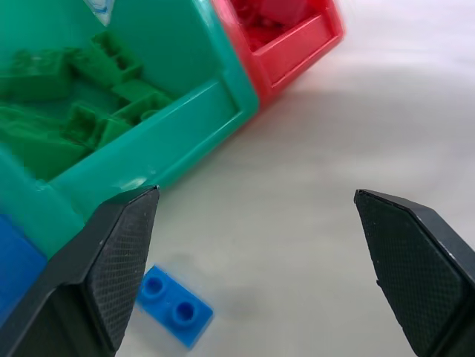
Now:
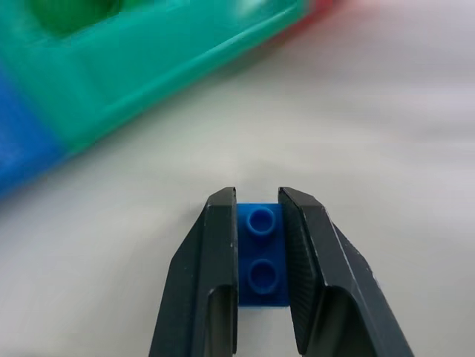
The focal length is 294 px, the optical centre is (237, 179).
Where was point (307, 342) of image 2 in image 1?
on the gripper
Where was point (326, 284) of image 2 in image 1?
on the gripper
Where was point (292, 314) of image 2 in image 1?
on the gripper
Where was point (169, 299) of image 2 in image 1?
on the gripper
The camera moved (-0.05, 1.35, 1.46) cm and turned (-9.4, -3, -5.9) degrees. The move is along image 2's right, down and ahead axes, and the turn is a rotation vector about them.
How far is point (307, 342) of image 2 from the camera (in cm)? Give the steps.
In image 1: it moves with the camera, so can't triangulate
Depth ≈ 6.6 cm
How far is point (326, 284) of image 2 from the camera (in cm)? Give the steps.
In image 1: it moves with the camera, so can't triangulate
Depth ≈ 5.9 cm
